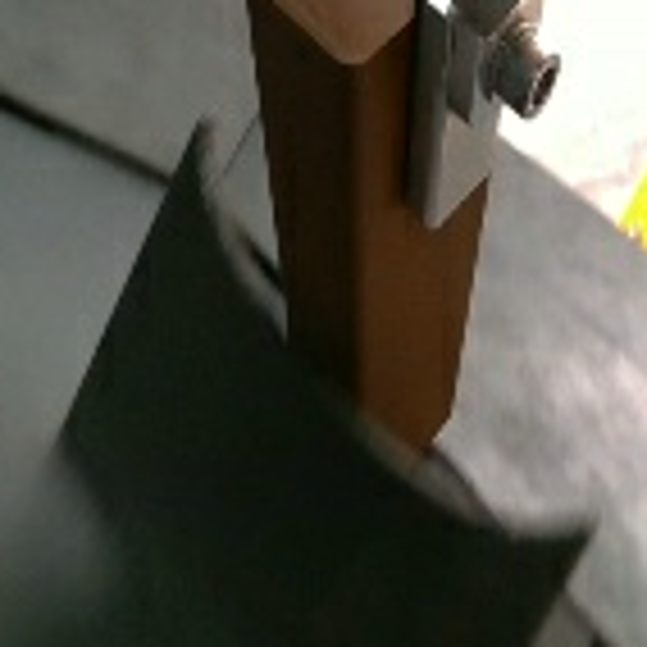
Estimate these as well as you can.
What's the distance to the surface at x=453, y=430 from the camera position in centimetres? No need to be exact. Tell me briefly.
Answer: Roughly 38 cm.
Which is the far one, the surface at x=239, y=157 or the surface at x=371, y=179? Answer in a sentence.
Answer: That would be the surface at x=239, y=157.
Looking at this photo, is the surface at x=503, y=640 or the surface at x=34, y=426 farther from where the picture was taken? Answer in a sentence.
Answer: The surface at x=34, y=426 is the farther one.
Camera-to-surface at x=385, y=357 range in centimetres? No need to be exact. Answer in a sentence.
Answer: That's 17 cm.
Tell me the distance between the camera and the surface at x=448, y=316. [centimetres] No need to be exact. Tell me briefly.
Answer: 18 cm or so.
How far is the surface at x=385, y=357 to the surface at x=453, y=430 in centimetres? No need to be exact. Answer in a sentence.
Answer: It comes to 23 cm.
